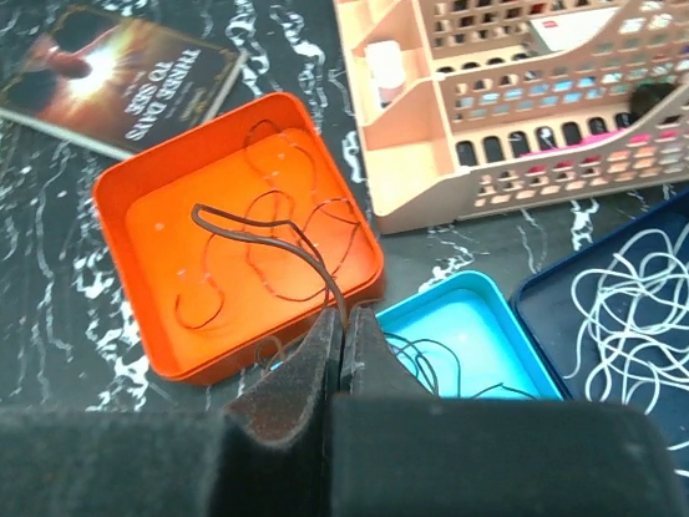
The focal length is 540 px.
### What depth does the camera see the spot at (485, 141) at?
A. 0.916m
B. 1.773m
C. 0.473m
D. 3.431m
C.

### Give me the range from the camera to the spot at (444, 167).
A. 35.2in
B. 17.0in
B.

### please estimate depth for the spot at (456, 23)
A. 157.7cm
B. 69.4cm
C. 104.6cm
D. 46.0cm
D.

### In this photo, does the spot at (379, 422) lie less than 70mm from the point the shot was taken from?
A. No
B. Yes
B.

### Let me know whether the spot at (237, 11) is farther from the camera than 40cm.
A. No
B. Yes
B.

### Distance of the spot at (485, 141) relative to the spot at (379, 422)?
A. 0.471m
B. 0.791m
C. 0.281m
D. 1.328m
A.

